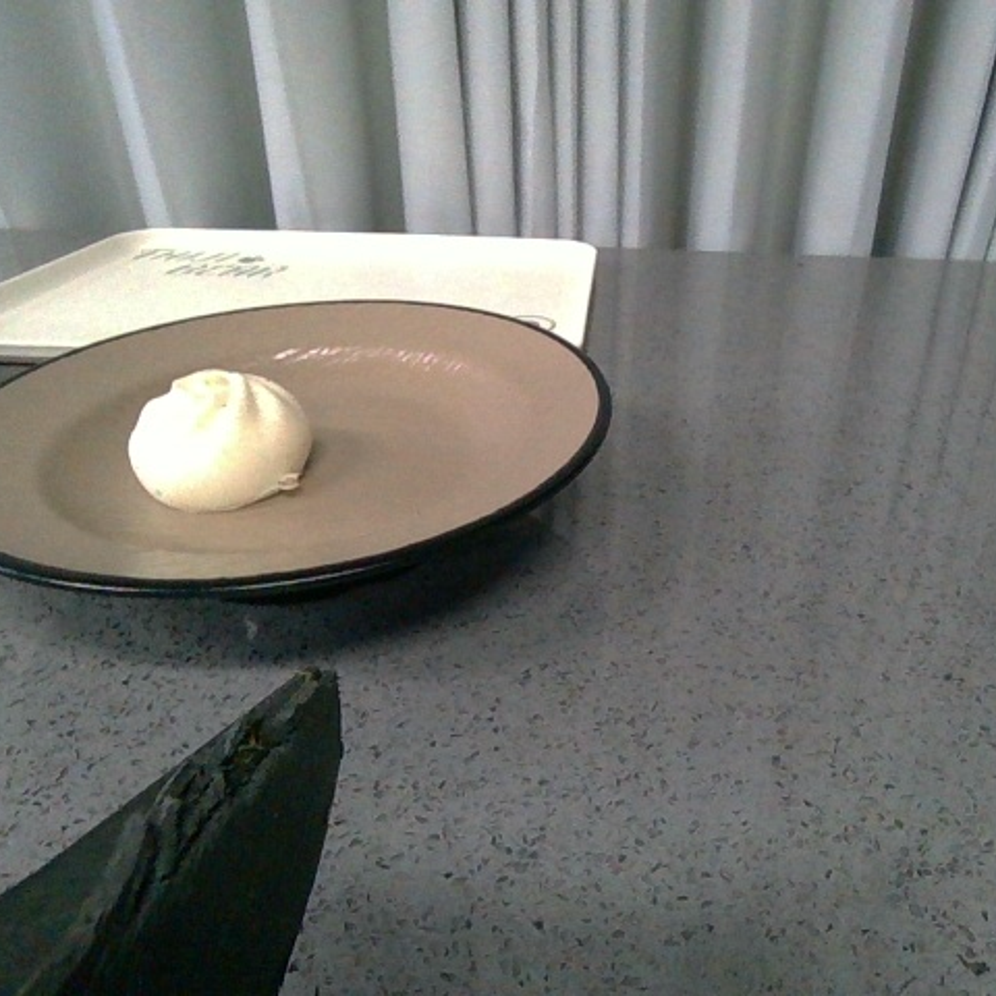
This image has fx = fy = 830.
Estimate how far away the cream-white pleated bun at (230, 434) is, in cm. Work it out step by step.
Real size ≈ 5.6 cm
Endpoints: (134, 467), (301, 411)
Apparent size = √((301 - 134)² + (467 - 411)²) = 176 px
Depth = focal length × real size / apparent size = 830 × 5.6 / 176 = 26.4 cm
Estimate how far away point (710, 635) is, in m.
0.26
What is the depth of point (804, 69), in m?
0.66
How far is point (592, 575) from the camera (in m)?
0.29
